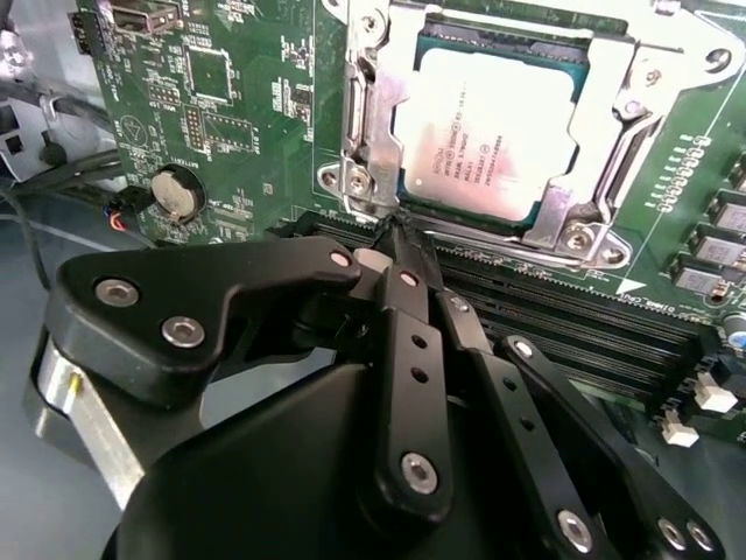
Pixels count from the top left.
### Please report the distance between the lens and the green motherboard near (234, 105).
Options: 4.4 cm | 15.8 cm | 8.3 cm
15.8 cm

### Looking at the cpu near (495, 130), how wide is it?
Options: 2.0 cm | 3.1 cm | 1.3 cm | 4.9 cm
4.9 cm

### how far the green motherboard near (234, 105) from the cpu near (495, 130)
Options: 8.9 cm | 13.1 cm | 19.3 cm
8.9 cm

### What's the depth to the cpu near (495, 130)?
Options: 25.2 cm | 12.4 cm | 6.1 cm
12.4 cm

